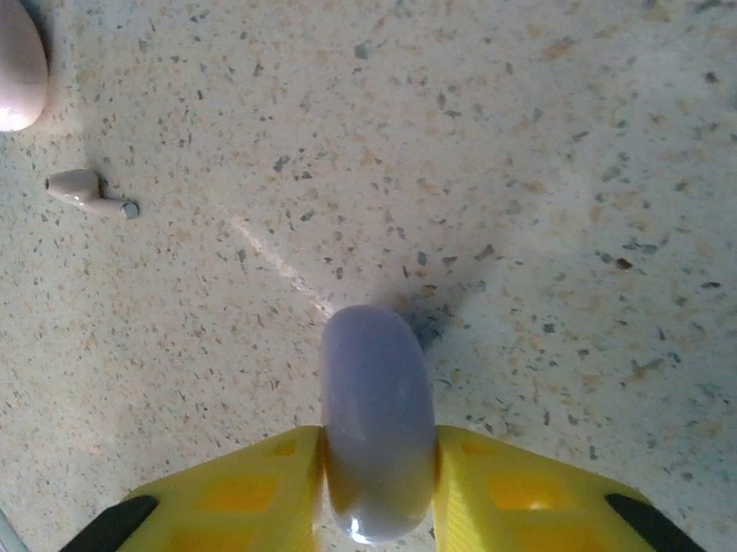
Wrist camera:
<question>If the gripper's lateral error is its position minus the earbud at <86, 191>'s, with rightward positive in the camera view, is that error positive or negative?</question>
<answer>positive</answer>
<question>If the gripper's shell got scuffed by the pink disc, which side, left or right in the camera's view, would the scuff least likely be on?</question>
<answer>right</answer>
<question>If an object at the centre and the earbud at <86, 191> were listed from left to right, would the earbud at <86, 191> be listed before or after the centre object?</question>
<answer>before</answer>
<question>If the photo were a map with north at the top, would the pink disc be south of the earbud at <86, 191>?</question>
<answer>no</answer>
